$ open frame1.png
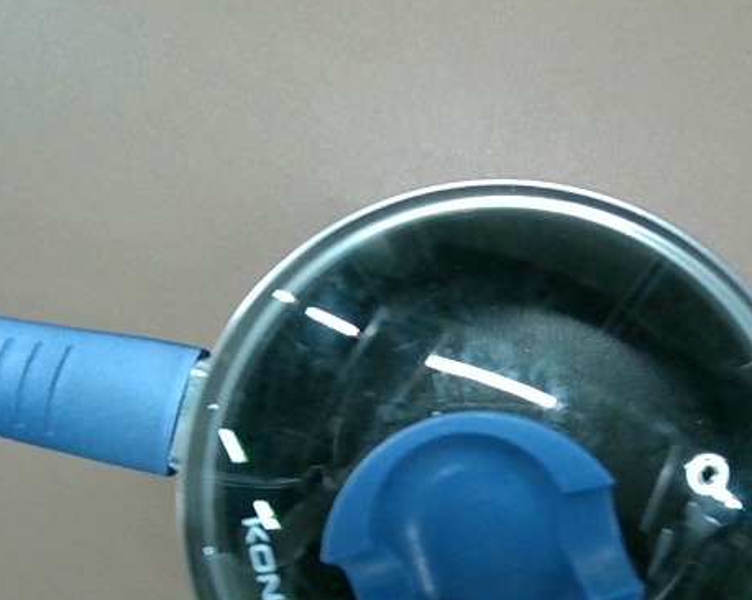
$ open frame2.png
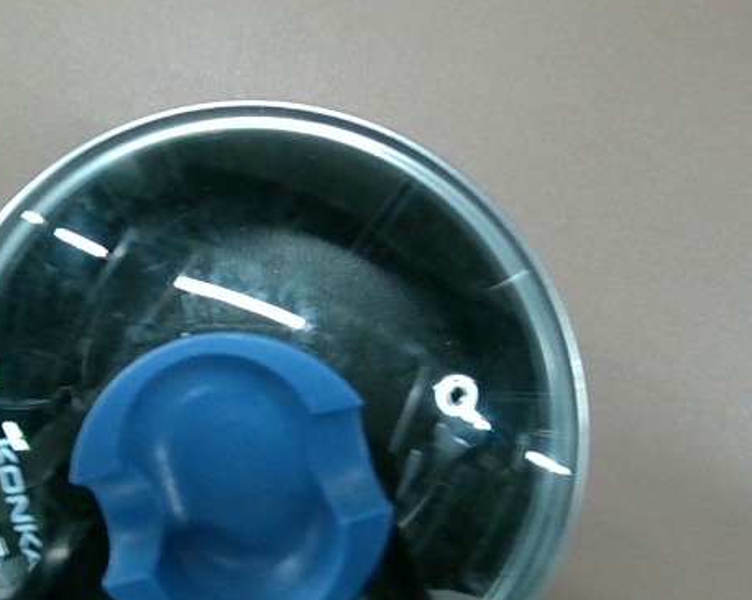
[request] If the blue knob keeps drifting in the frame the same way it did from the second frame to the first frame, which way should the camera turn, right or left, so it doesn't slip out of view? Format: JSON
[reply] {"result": "right"}
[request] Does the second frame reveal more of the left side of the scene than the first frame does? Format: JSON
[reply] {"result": "no"}
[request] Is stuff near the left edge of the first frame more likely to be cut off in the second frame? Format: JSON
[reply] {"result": "yes"}
